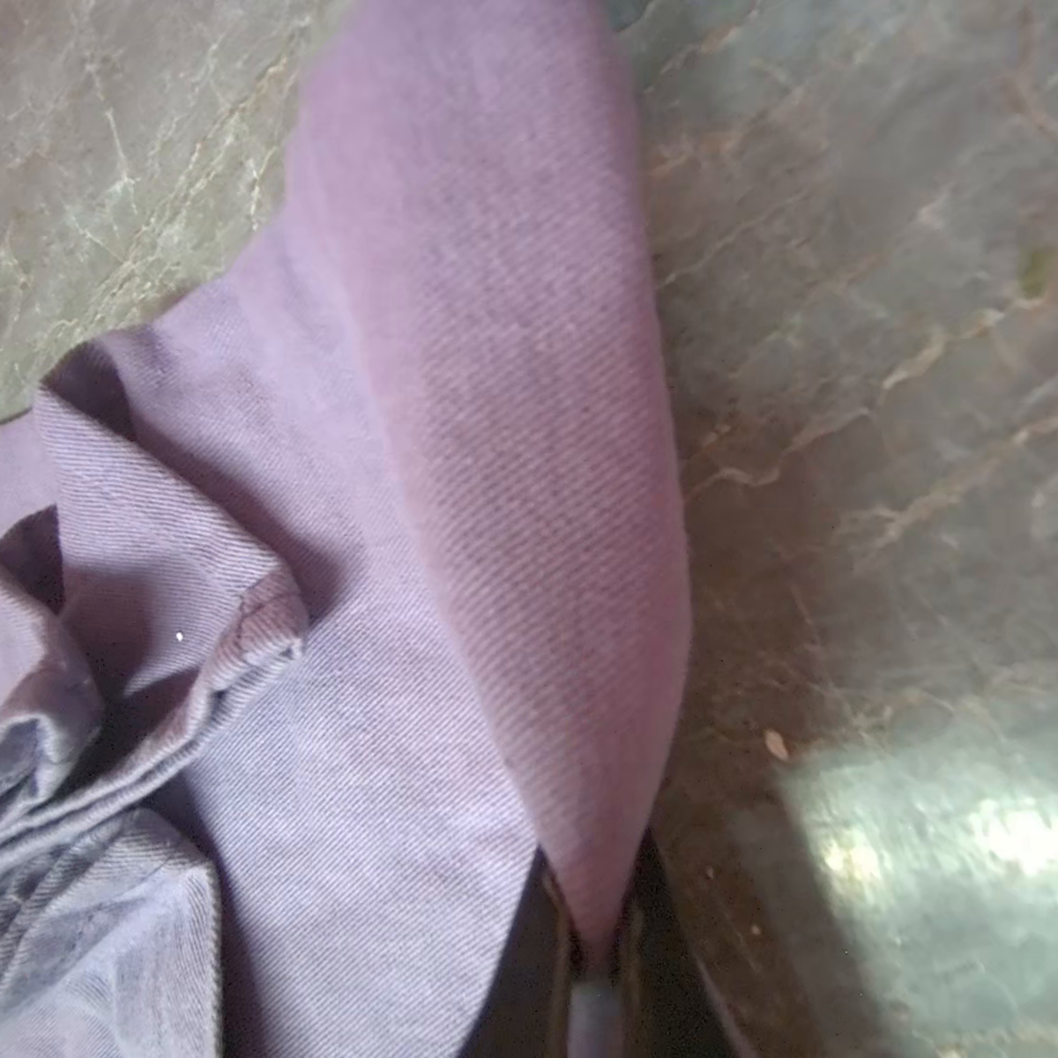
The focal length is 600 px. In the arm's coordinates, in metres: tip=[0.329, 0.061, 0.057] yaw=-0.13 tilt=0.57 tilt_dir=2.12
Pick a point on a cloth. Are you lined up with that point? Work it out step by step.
Cloth: at (303, 655)
Spot straight below the gripper: (653, 741)
Gap right in the picture ≈ -0.080 m
Gap up in the picture ≈ 0.018 m
Picture right, in the arm's axes = (cos(yaw), sin(yaw)) = (cos(-0.13), sin(-0.13)) = (0.992, -0.130)
Picture up, in the arm's axes = (-sin(yaw), cos(yaw)) = (0.130, 0.992)
Move = gap right * picture right + gap up * picture up = -0.080 * (0.992, -0.130) + 0.018 * (0.130, 0.992) = (-0.077, 0.028) m
New position = tip + move = (0.329, 0.061) + (-0.077, 0.028) = (0.252, 0.089) m
Distance to move = sqrt((-0.077)^2 + 0.028^2) = 0.082 m
Lined up (within 0.02 m)? 0.082 >= 0.02, so no
